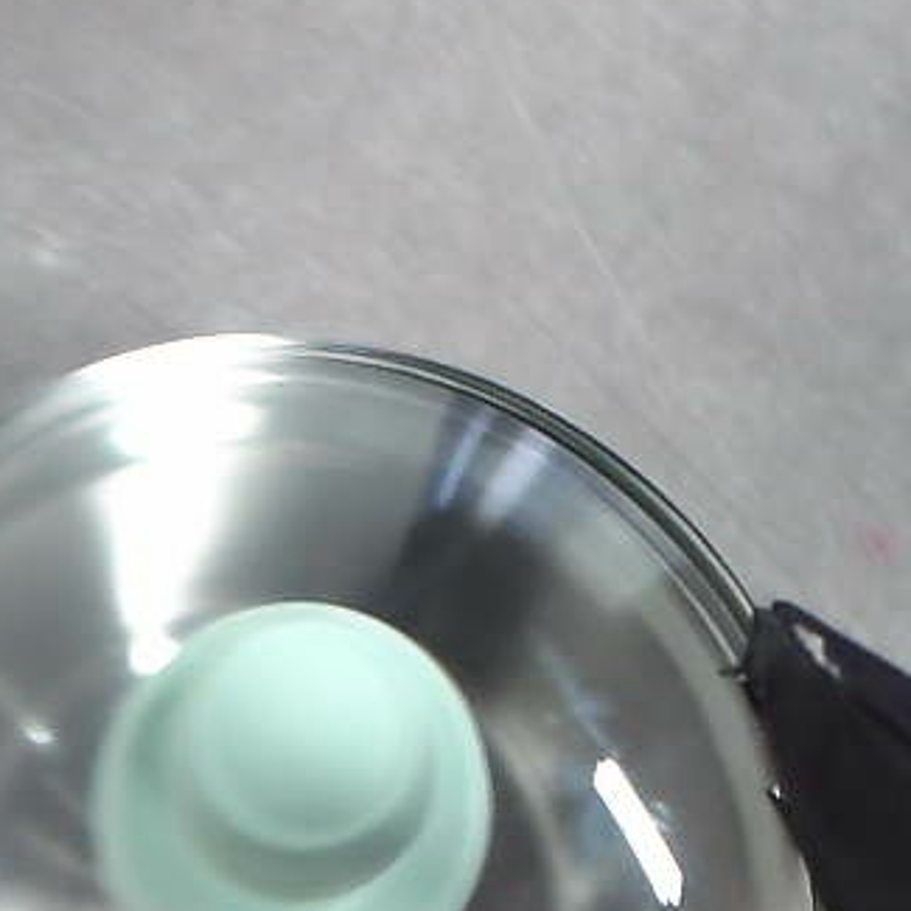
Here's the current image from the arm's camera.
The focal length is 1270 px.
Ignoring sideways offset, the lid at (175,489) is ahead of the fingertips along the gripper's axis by 0.08 m.
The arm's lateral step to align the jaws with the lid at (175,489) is 0.03 m to the left.
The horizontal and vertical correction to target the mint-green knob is 0.01 m to the left and 0.02 m down.
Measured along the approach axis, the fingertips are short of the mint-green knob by 0.01 m.
